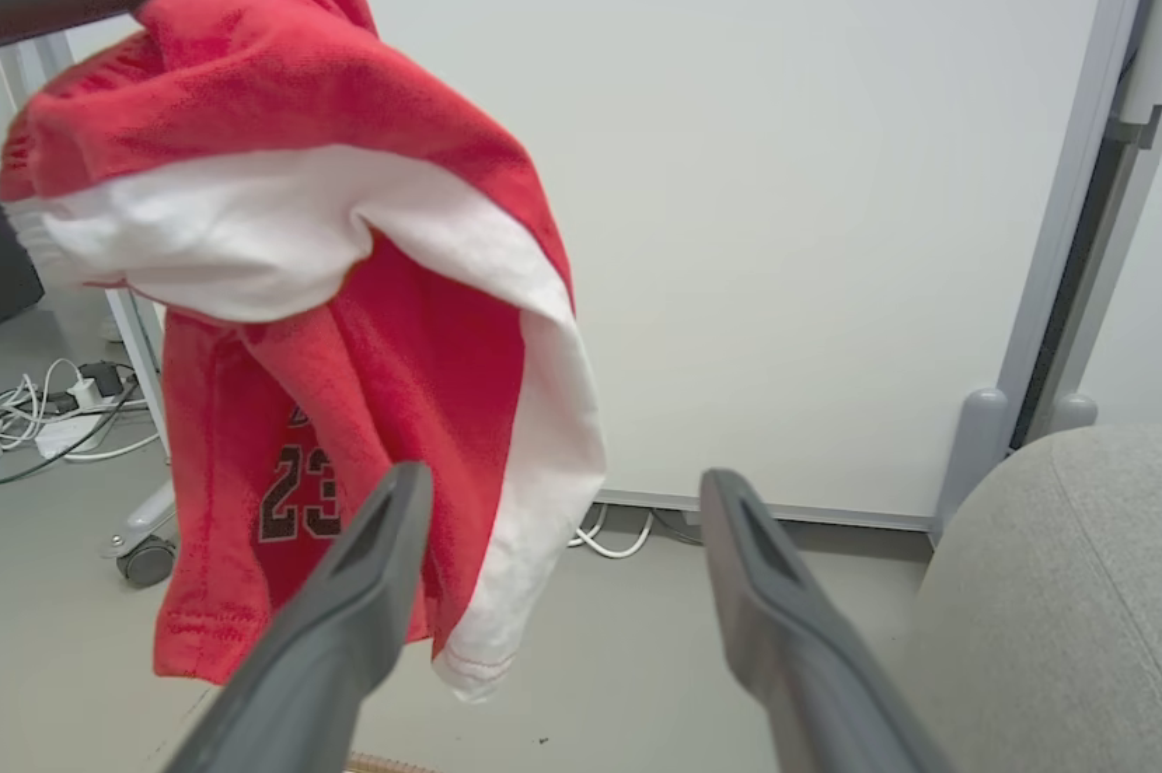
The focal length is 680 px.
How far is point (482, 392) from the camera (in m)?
0.162
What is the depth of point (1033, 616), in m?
0.330
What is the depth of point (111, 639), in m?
0.760
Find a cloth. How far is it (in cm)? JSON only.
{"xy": [261, 178], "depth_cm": 11.9}
